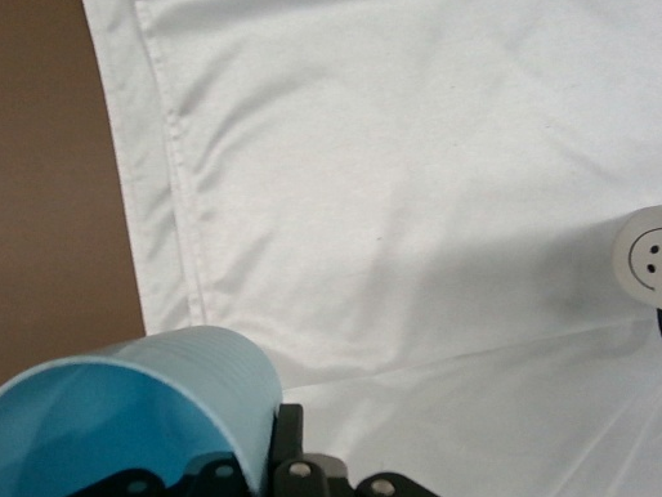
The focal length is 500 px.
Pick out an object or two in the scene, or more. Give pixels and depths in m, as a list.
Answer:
- blue cup (108, 433): 0.166 m

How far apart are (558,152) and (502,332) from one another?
6.46 inches

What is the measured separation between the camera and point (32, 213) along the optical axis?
0.426 metres

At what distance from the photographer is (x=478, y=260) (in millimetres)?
446

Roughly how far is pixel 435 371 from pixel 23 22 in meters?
0.467

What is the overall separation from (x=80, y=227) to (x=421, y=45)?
333mm

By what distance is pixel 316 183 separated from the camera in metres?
0.432

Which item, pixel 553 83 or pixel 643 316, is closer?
pixel 553 83

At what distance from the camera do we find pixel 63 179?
1.390 feet

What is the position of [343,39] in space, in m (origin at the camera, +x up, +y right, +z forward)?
(0.174, 0.010, 0.419)

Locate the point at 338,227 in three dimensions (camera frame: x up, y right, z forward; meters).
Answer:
(0.018, 0.006, 0.437)

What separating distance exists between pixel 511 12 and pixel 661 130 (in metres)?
0.164

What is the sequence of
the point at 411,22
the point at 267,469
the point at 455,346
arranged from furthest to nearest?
the point at 455,346 > the point at 411,22 > the point at 267,469

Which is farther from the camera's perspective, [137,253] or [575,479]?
[575,479]

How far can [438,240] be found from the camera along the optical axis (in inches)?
17.41

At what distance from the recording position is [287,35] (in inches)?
16.40

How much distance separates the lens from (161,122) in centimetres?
42.1

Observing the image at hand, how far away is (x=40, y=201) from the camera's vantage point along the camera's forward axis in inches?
16.74
